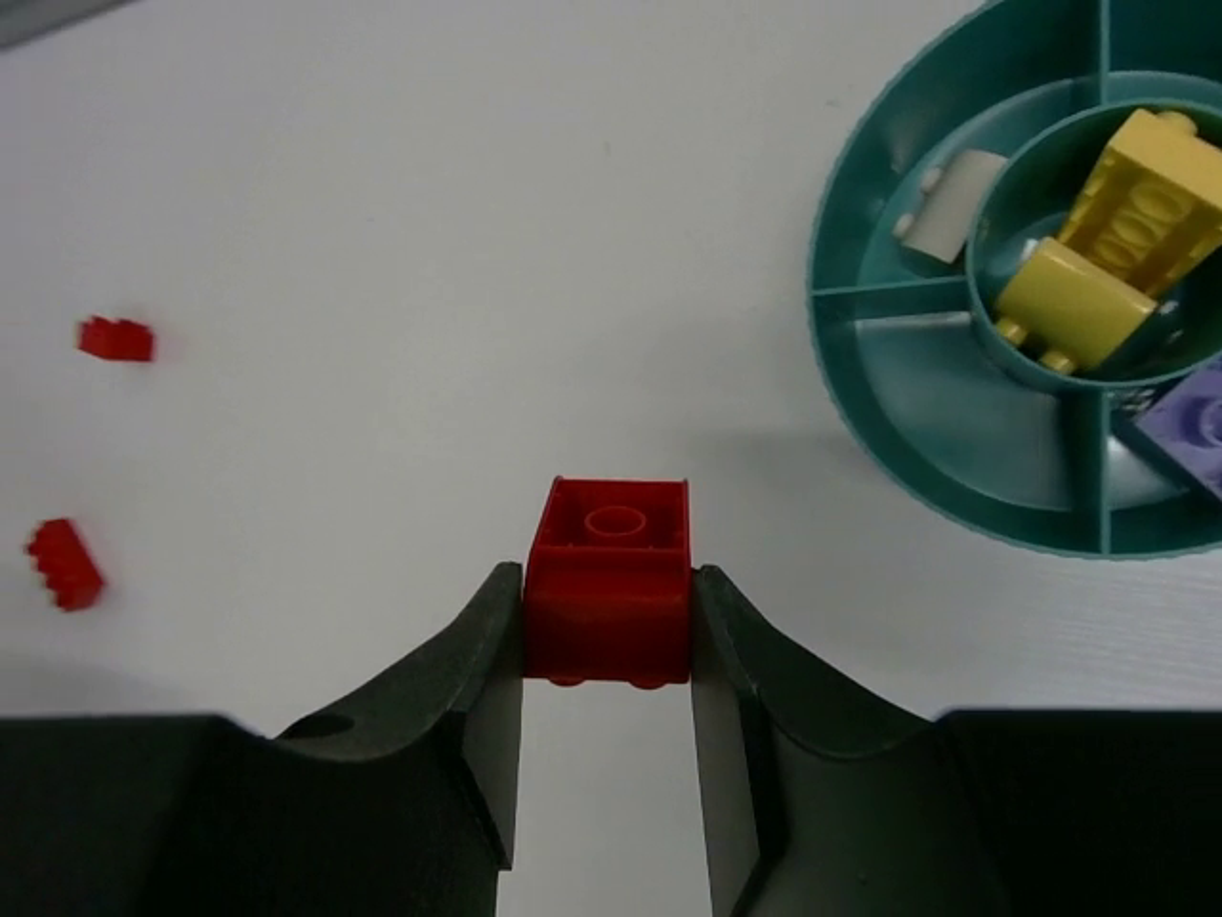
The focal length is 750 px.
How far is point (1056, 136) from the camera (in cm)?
16.7
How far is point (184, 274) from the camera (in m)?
0.48
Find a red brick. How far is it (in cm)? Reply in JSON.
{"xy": [611, 551], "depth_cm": 14.2}
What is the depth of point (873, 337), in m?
0.27
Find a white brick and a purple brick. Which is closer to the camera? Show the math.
White brick: pixel (949, 211), depth ~ 22.6 cm
Purple brick: pixel (1194, 425), depth ~ 20.0 cm
Compare the depths: 20.0 < 22.6
Closer to the camera: purple brick
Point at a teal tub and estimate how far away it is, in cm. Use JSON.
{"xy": [936, 392], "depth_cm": 26.0}
